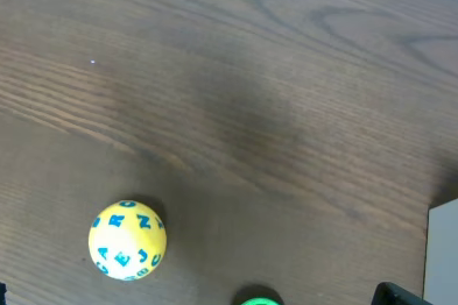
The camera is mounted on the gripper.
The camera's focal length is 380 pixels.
the yellow ball @ (127, 240) grip opening = 0.063 m
